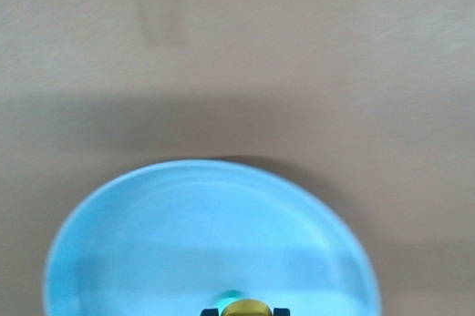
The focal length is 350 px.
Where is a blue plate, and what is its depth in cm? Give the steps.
Location: (179, 238)
Edges: (46, 269), (367, 259)
Size in the image = sqrt((367 - 46)^2 + (269 - 259)^2) = 321 px
Real size ≈ 18.4 cm
Depth = focal length * real size / size in the image = 350 * 18.4 / 321 = 20.1 cm
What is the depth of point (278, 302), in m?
0.227
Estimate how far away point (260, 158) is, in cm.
20.3
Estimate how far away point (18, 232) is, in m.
0.227
